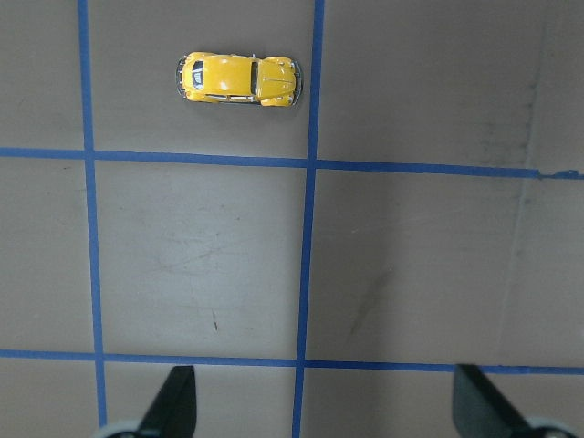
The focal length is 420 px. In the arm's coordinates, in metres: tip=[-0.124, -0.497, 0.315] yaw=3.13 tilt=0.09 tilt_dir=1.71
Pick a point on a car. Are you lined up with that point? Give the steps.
Car: at (213, 78)
Spot straight below the gripper: (301, 216)
Error right in the image: about -0.085 m
Error up in the image: about 0.145 m
Image right, in the arm's axes = (cos(yaw), sin(yaw)) = (cos(3.13), sin(3.13)) = (-1.000, 0.012)
Image up, in the arm's axes = (-sin(yaw), cos(yaw)) = (-0.012, -1.000)
Move = error right * image right + error up * image up = -0.085 * (-1.000, 0.012) + 0.145 * (-0.012, -1.000) = (0.083, -0.146) m
New position = tip + move = (-0.124, -0.497) + (0.083, -0.146) = (-0.041, -0.643) m
Distance to move = sqrt(0.083^2 + (-0.146)^2) = 0.168 m
Lined up (within 0.02 m)? 0.168 >= 0.02, so no
